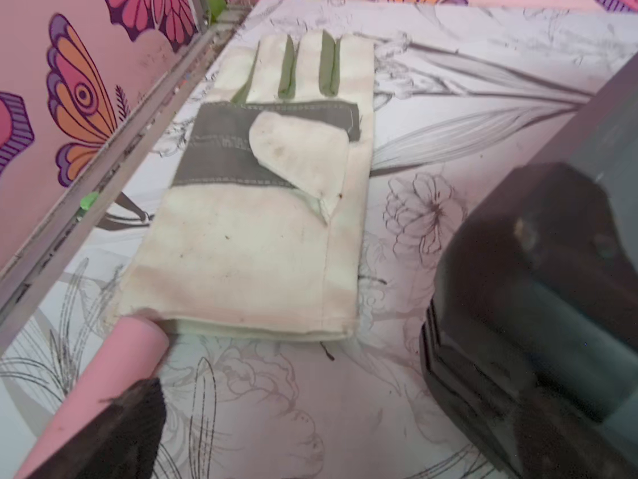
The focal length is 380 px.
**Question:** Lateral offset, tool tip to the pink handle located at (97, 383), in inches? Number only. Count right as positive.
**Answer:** -4.1

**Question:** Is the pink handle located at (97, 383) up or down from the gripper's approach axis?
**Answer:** down

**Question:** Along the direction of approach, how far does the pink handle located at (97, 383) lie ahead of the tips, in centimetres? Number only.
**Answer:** 4.6

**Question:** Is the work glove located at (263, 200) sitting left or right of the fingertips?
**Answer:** left

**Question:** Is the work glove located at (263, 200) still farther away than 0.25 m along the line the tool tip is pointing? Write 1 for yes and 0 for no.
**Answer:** 0

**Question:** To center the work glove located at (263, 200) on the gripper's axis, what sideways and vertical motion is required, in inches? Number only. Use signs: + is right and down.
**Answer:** (-1.8, 0.8)

